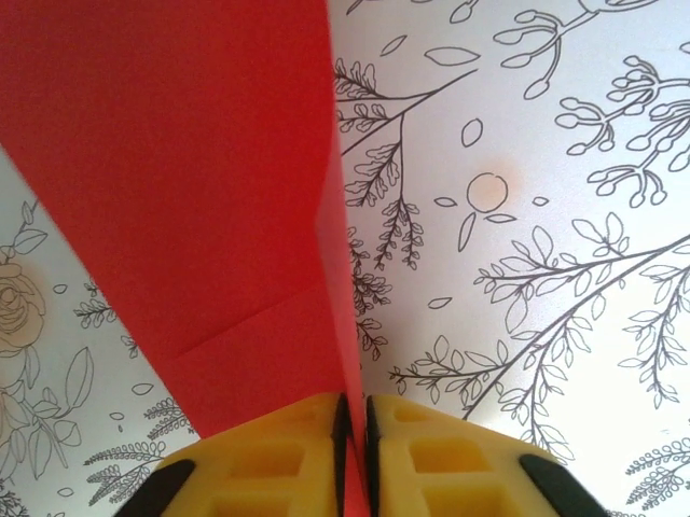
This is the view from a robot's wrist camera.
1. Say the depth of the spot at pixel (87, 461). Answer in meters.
The spot at pixel (87, 461) sits about 0.127 meters away.
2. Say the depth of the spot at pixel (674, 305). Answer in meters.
The spot at pixel (674, 305) sits about 0.092 meters away.
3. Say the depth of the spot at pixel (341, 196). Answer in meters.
The spot at pixel (341, 196) sits about 0.100 meters away.
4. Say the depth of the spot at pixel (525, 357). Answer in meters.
The spot at pixel (525, 357) sits about 0.100 meters away.
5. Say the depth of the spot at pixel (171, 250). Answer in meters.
The spot at pixel (171, 250) sits about 0.110 meters away.
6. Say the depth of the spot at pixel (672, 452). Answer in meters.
The spot at pixel (672, 452) sits about 0.097 meters away.
